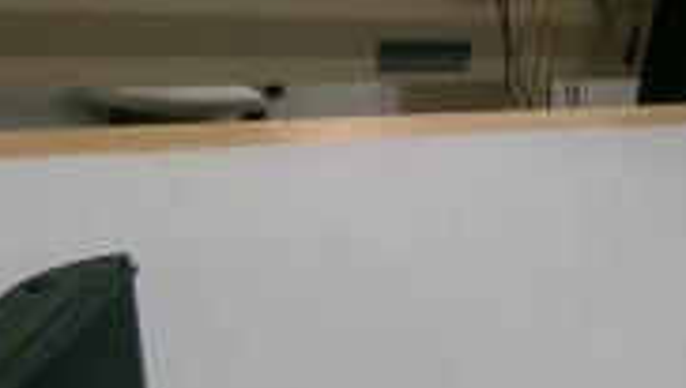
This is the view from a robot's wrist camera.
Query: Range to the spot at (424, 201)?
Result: 16.0 inches
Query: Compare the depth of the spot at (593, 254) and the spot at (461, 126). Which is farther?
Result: the spot at (461, 126)
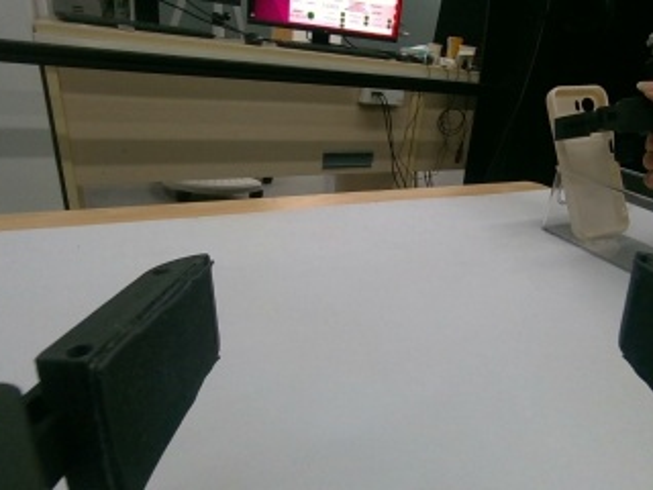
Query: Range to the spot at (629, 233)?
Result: 16.8 inches
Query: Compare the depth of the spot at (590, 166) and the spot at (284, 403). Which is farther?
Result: the spot at (590, 166)
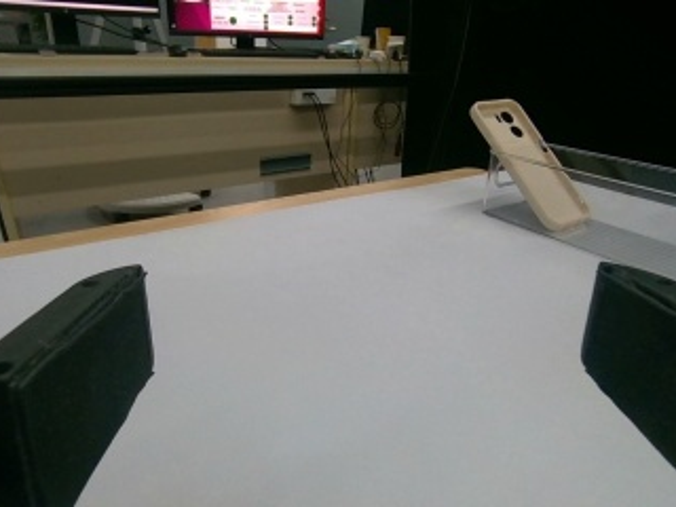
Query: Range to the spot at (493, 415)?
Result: 9.3 inches
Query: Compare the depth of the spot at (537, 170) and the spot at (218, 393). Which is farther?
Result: the spot at (537, 170)
